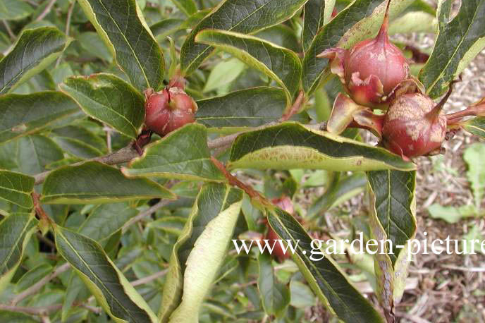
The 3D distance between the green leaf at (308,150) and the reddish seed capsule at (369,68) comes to 1.4 in.
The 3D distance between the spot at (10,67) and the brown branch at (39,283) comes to 4.8 in.
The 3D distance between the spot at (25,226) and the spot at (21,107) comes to 2.3 in.
